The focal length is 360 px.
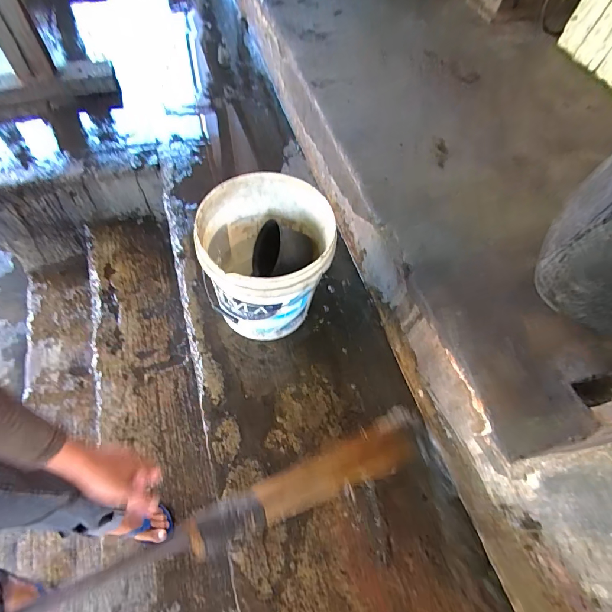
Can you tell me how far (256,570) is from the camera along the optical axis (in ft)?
2.282

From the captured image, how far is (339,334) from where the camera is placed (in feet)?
3.364

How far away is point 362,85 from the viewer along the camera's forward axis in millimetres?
1204

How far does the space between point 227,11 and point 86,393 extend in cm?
207.6

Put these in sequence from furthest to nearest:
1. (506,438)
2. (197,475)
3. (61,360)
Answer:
(61,360), (197,475), (506,438)

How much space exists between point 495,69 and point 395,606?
5.155 feet

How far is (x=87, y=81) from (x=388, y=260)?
1.407m

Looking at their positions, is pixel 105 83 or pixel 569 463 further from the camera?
pixel 105 83

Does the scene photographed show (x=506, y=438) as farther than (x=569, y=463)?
Yes

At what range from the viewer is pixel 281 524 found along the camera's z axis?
0.748m

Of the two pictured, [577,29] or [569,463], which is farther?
[577,29]

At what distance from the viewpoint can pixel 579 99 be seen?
50.98 inches

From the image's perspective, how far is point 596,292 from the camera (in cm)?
71.3

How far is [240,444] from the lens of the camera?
82.6 cm

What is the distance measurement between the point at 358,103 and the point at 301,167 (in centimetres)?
30.4

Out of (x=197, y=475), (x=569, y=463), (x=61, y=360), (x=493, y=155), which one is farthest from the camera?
(x=61, y=360)

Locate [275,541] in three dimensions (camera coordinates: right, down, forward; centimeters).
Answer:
(-7.0, 51.1, 73.1)

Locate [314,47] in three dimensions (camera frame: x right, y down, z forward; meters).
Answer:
(0.015, -0.883, 1.317)

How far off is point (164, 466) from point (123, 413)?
21.7cm

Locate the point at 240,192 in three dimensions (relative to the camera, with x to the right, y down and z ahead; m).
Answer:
(-0.165, -0.271, 0.877)

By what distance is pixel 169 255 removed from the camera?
1.338 metres

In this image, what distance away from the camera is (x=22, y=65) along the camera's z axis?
1.416 metres

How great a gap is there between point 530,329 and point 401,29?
117.8 centimetres
